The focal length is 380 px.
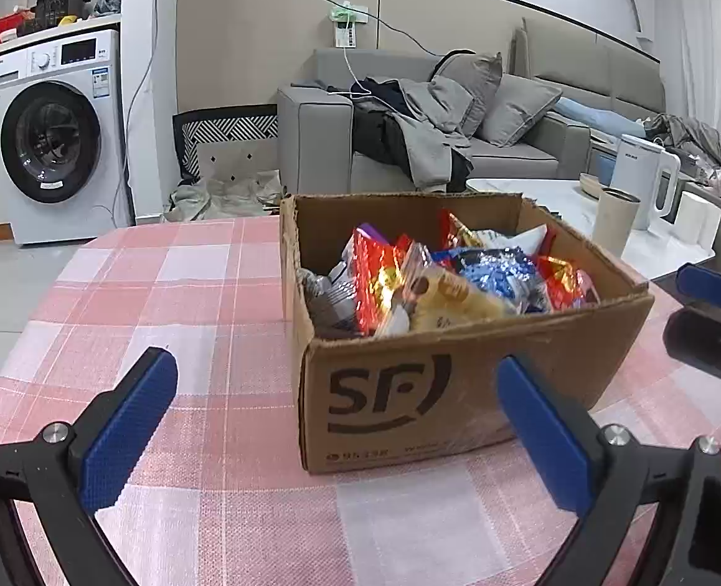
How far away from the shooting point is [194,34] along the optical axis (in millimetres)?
1774

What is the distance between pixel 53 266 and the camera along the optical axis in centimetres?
144.1

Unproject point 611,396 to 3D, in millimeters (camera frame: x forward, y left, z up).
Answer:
(302, -240, -107)

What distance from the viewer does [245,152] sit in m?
2.272

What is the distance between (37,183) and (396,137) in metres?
1.746

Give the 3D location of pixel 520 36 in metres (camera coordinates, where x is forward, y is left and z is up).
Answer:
(2.199, -1.233, 1.836)

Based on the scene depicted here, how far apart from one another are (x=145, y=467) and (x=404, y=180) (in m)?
1.598

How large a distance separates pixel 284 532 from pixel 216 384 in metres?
0.148

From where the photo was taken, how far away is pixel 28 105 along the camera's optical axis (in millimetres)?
1130

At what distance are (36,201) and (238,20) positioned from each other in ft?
5.167

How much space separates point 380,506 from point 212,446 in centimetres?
13.0

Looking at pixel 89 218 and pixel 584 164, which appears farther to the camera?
pixel 584 164

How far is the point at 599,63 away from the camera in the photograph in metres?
2.421

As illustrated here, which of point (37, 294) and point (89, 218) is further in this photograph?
point (89, 218)

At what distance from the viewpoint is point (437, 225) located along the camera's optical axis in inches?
14.00

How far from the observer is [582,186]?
4.367 feet

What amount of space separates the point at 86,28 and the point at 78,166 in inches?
26.75

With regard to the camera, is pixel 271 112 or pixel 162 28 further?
pixel 271 112

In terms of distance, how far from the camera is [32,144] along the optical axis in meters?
1.296

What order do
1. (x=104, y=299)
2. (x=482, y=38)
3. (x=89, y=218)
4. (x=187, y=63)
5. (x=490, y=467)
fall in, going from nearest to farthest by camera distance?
(x=490, y=467) < (x=104, y=299) < (x=89, y=218) < (x=187, y=63) < (x=482, y=38)

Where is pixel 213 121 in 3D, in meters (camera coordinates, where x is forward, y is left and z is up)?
(2.091, 0.911, 1.052)

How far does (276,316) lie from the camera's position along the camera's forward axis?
40.3 cm

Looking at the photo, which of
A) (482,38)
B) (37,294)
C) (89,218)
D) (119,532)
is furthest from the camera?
(482,38)
